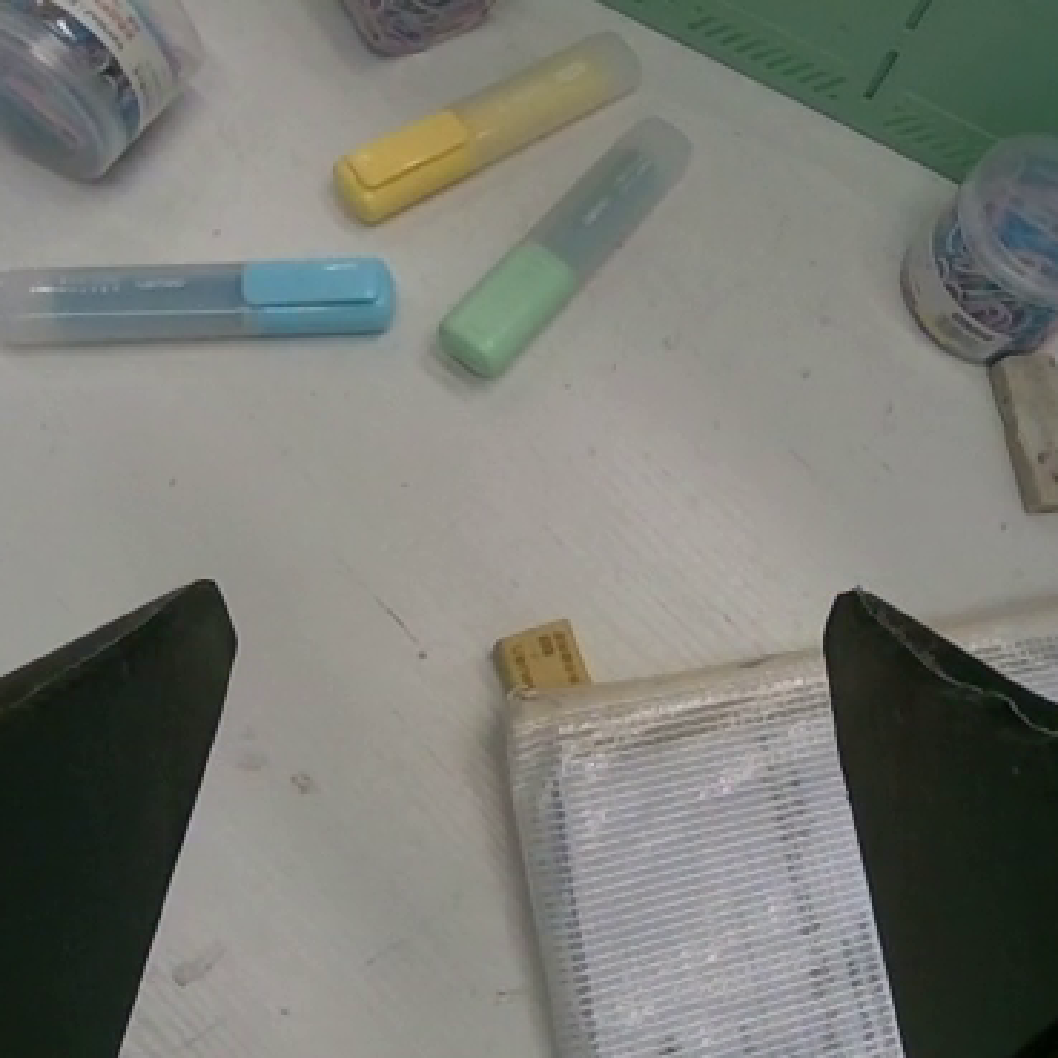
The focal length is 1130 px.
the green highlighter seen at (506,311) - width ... 0.9 in.
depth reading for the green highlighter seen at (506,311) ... 13.9 in.
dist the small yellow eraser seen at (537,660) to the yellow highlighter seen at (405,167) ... 6.5 in.
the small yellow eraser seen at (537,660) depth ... 12.5 in.
